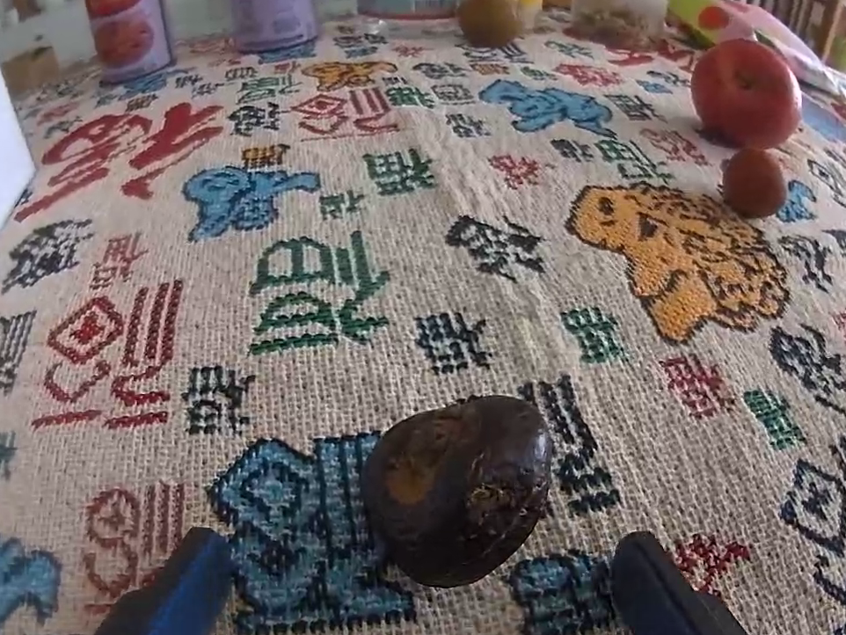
If I poke the right side of the dark wrinkled fruit seen at (x=455, y=478), as seen in the image, does it move closer to the large red apple seen at (x=743, y=85)?
No.
From the camera's viewpoint, on which side of the dark wrinkled fruit seen at (x=455, y=478) is the large red apple seen at (x=743, y=85) located: right or left?
Right.
If two balls were rolled at equal speed straight from the camera, one to the dark wrinkled fruit seen at (x=455, y=478) and one to the large red apple seen at (x=743, y=85), which object would be hit first, the large red apple seen at (x=743, y=85) or the dark wrinkled fruit seen at (x=455, y=478)?
The dark wrinkled fruit.
